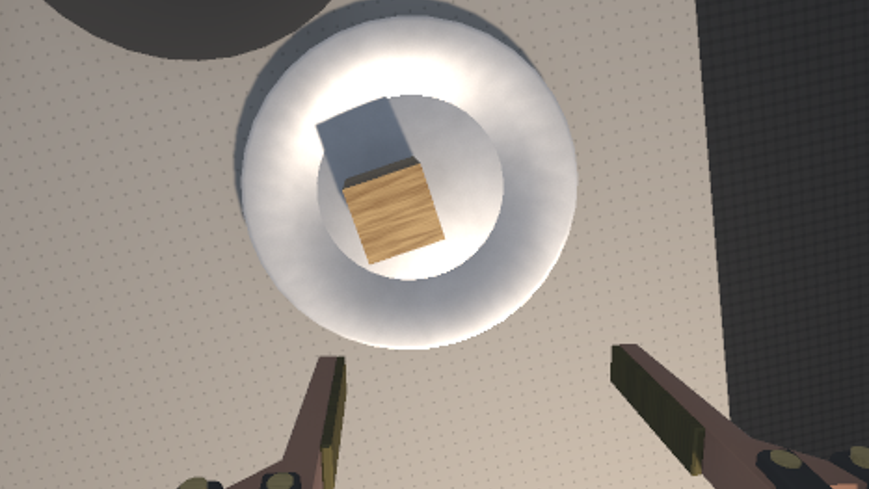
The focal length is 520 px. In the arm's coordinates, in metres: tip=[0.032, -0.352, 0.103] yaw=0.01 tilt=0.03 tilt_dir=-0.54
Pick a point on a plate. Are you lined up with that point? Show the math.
Plate: at (467, 158)
Where the gripper would land: (416, 222)
Gap right in the picture ≈ 0.044 m
Gap up in the picture ≈ 0.035 m
Picture right, in the arm's axes = (cos(yaw), sin(yaw)) = (cos(0.01), sin(0.01)) = (1.000, 0.010)
Picture up, in the arm's axes = (-sin(yaw), cos(yaw)) = (-0.010, 1.000)
Move = gap right × picture right + gap up × picture up = 0.044 × (1.000, 0.010) + 0.035 × (-0.010, 1.000) = (0.044, 0.035) m
Target = tip + move = (0.032, -0.352) + (0.044, 0.035) = (0.076, -0.317) m
Distance to move = √(0.044² + 0.035²) = 0.056 m
Lined up (within 0.02 m)? 0.056 ≥ 0.02, so no
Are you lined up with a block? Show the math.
Block: at (393, 209)
Where the gripper would land: (416, 222)
Gap right in the picture ≈ -0.015 m
Gap up in the picture ≈ 0.009 m
Picture right, in the arm's axes = (cos(yaw), sin(yaw)) = (cos(0.01), sin(0.01)) = (1.000, 0.010)
Picture up, in the arm's axes = (-sin(yaw), cos(yaw)) = (-0.010, 1.000)
Move = gap right × picture right + gap up × picture up = -0.015 × (1.000, 0.010) + 0.009 × (-0.010, 1.000) = (-0.015, 0.009) m
Target = tip + move = (0.032, -0.352) + (-0.015, 0.009) = (0.017, -0.343) m
Distance to move = √((-0.015)² + 0.009²) = 0.017 m
Lined up (within 0.02 m)? 0.017 < 0.02, so yes
